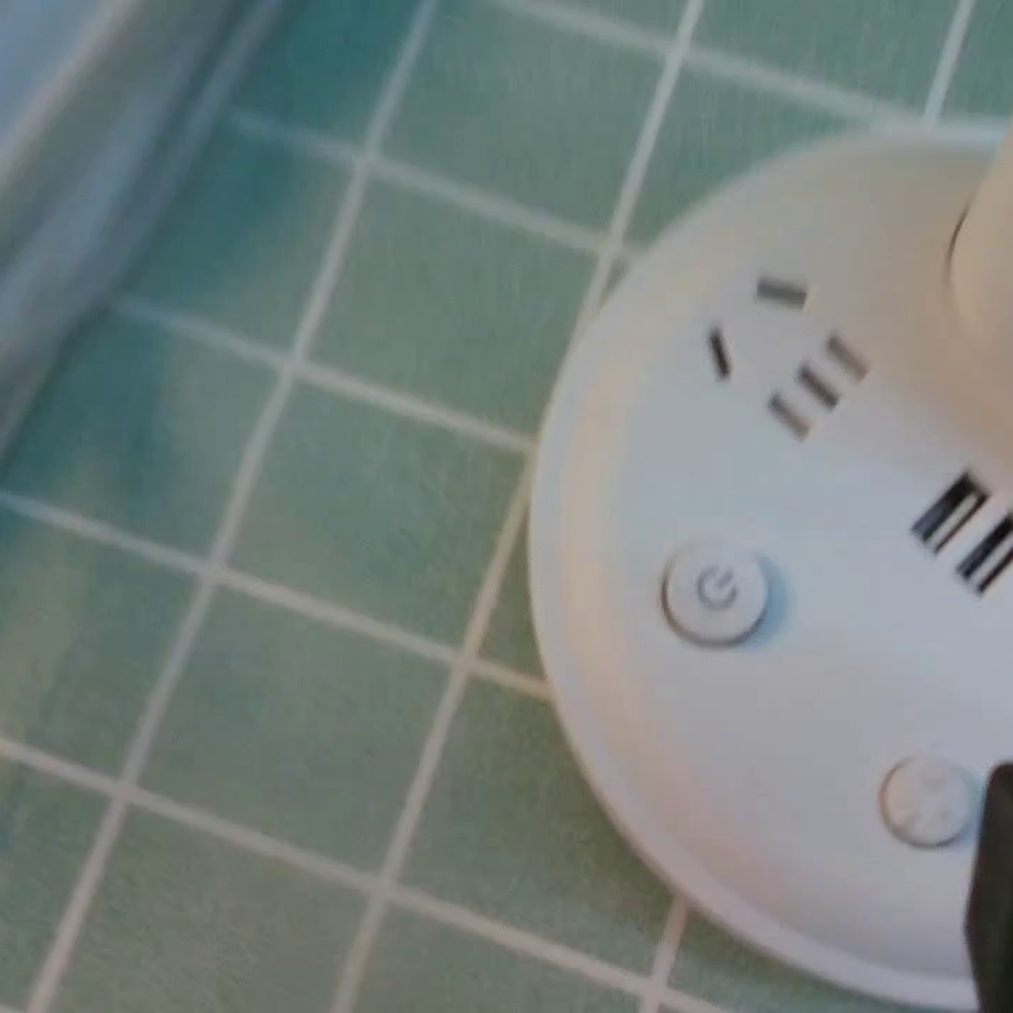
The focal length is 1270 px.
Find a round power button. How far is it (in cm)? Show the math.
Location: (718, 585)
Edges: (663, 594), (768, 594)
Size in the image = 768 - 663 = 105 px
Actual size ≈ 1.5 cm
Depth = focal length * actual size / size in the image = 1270 * 1.5 / 105 = 18.1 cm
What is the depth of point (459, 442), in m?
0.223
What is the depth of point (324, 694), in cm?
21.5
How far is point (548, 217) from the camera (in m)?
0.230
